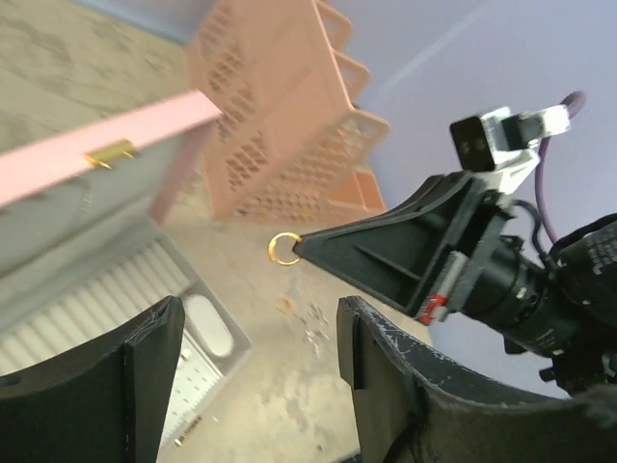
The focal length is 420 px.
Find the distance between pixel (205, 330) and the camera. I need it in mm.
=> ~428 mm
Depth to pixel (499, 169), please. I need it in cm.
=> ~28.5 cm
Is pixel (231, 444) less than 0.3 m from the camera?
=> no
